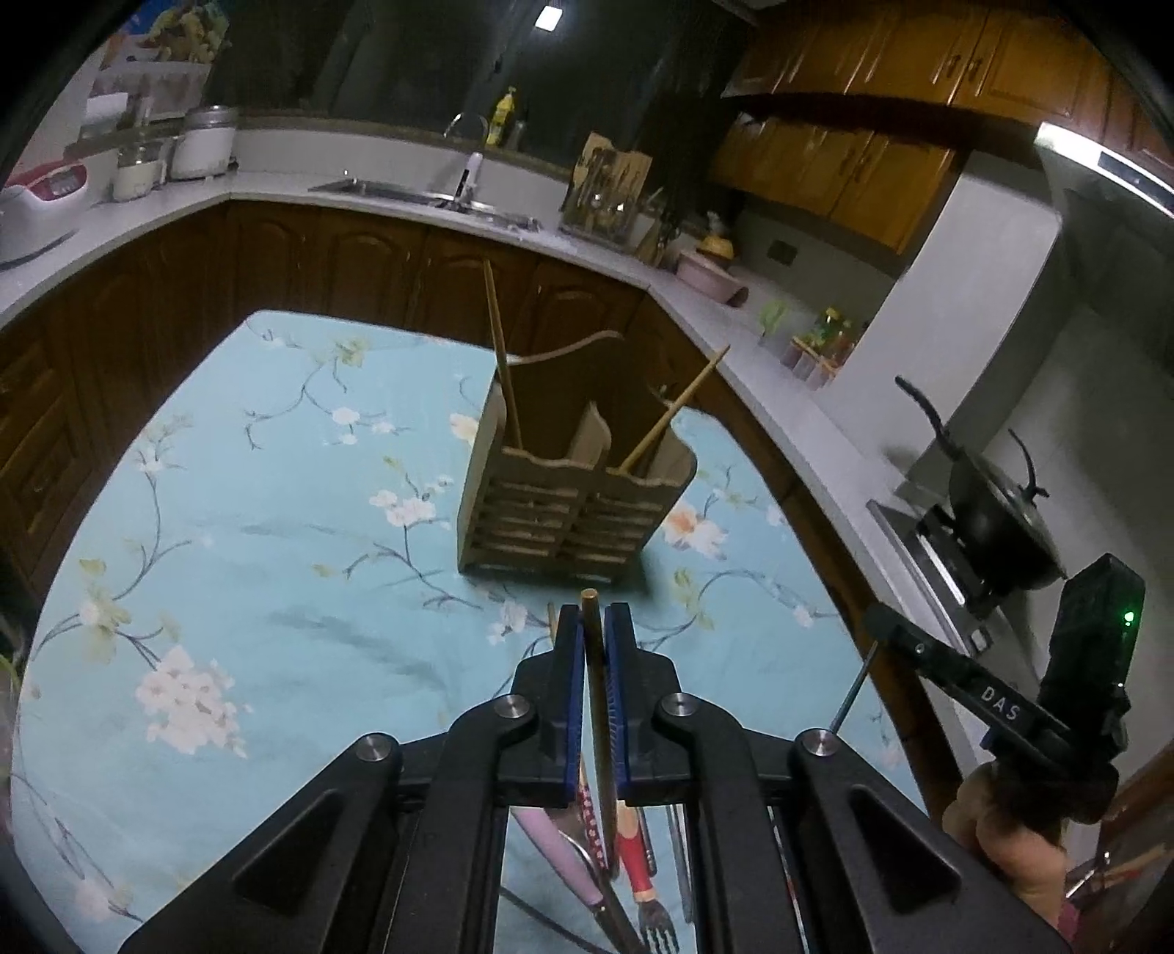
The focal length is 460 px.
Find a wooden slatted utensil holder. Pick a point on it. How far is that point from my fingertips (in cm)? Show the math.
Where the fingertips would meet: pixel (590, 619), depth ≈ 13.1 cm
Wooden slatted utensil holder: pixel (556, 505), depth ≈ 31.2 cm
Ahead = object depth − fingertip depth = 31.2 − 13.1 = 18.1 cm
Right of the fingertips ≈ -2.4 cm
Down from the fingertips ≈ -3.2 cm
Total distance = √(ahead² + right² + down²) = √(18.1² + (-2.4)² + (-3.2)²) = 18.5 cm
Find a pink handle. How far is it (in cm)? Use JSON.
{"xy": [536, 823], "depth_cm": 21.7}
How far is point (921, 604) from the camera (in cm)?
52.1
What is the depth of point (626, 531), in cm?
34.9
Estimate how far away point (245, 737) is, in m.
0.177
